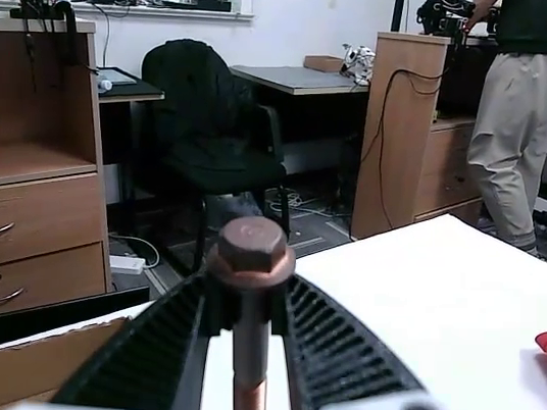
- What distance separates the copper bolt located at 251,258 from the camera (m)? Use a full sentence.
- The estimated depth of the copper bolt located at 251,258 from the camera is 0.11 meters.
- How far does the surface at 465,297 lie from the point of view of this shot (m)? Tell me briefly.
- The surface at 465,297 sits 0.53 meters from the camera.
- The surface at 362,103 vs the surface at 9,158, which is nearer the lens? Use a full sentence.
- Between the surface at 9,158 and the surface at 362,103, the nearer to the camera turns out to be the surface at 9,158.
- At what distance from the camera does the surface at 327,142 appear (m)? Use a full sentence.
- Measured from the camera, the surface at 327,142 is 2.68 meters away.
- Are the camera and the surface at 416,50 less than 1 meter apart?
- No.
- Camera-to-surface at 160,3 range (m)? Use a full sentence.
- The camera sees the surface at 160,3 at a depth of 1.92 meters.
- So how far away from us is the surface at 369,388 in this picture (m)? Use a full sentence.
- The camera is separated from the surface at 369,388 by 0.08 meters.
- Quick check: how far is the surface at 416,50 from the copper bolt located at 251,258 (m)? Use a full sentence.
- The 3D distance between the surface at 416,50 and the copper bolt located at 251,258 comes to 1.80 meters.
